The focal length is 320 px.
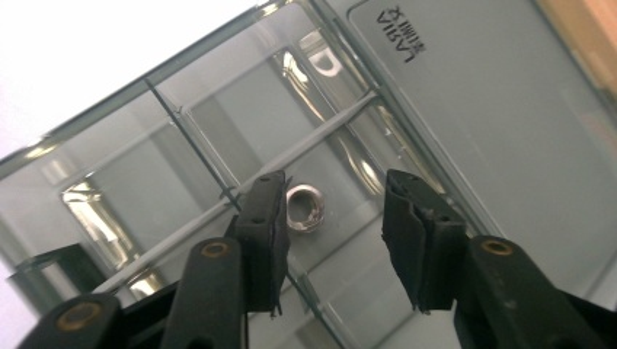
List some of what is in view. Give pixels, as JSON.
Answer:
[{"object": "clear box", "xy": [219, 146]}]

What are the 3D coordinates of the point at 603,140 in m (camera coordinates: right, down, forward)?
(0.162, -0.019, 0.172)

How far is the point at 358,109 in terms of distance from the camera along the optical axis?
15.5 centimetres

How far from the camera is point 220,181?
14.4 centimetres

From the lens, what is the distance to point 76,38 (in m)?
0.141

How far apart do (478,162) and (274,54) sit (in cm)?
11.4

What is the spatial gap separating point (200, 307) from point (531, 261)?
0.063m

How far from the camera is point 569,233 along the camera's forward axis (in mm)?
165

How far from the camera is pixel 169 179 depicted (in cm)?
14.1

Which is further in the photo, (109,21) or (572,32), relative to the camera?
(572,32)

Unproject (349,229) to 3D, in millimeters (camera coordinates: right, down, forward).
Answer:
(20, 26, 153)

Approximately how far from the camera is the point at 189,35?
148 mm

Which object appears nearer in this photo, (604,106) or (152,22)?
(152,22)

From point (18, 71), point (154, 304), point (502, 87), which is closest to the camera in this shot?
point (154, 304)

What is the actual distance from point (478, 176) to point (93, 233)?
0.592 ft

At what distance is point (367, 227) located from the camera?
15.4cm

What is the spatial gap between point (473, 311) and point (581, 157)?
0.158 meters

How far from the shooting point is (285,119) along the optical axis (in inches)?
5.92
